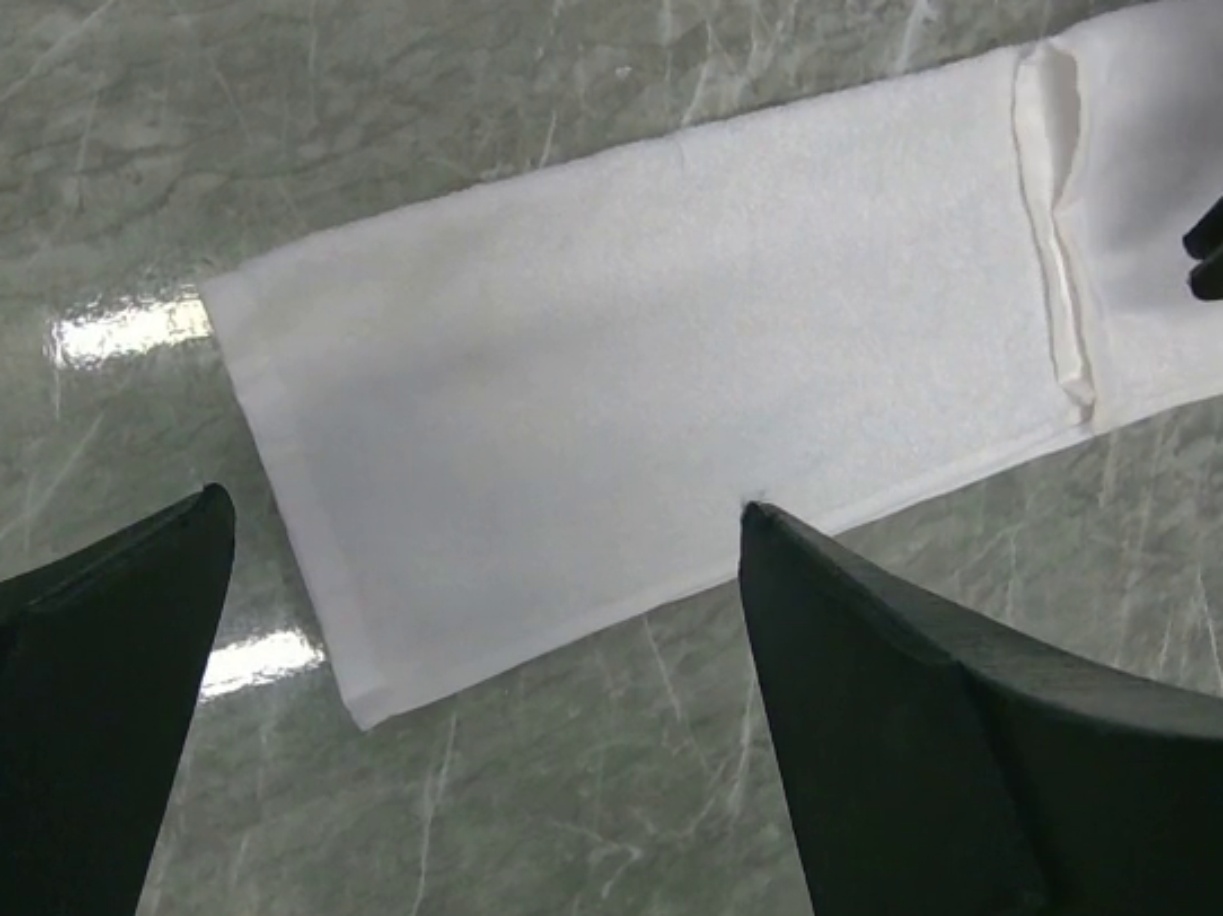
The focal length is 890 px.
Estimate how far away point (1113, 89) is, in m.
0.405
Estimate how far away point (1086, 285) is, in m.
0.403
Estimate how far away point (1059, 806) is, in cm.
6.1
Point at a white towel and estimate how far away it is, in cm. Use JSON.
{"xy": [524, 391], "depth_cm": 33.8}
